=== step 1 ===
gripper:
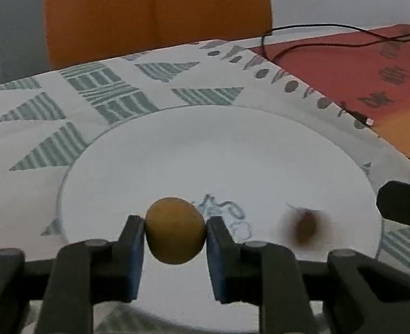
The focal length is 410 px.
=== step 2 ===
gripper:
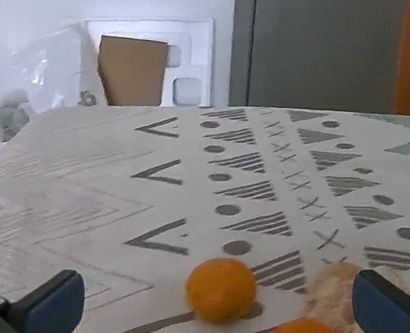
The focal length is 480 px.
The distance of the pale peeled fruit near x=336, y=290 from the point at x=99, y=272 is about fourteen centimetres.
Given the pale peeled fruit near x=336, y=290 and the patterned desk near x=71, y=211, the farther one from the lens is the patterned desk.
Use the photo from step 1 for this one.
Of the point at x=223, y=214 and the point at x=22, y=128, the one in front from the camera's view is the point at x=223, y=214.
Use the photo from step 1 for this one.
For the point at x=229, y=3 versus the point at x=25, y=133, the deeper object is the point at x=229, y=3.
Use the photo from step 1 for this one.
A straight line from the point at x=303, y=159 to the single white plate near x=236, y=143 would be five centimetres long.
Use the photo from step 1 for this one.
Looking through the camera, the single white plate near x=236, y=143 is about thirty-two centimetres away.
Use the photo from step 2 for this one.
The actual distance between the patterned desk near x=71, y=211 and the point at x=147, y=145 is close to eleven centimetres.
